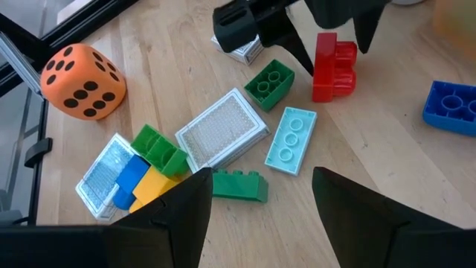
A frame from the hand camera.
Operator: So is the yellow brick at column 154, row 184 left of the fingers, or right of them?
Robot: left
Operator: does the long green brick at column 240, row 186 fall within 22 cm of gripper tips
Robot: yes
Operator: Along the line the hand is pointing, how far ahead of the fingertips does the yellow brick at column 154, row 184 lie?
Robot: approx. 11.9 cm
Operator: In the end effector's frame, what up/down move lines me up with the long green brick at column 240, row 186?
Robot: down: 6.1 cm
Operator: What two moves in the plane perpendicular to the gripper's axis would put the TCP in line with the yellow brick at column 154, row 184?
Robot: left: 9.9 cm and down: 8.0 cm
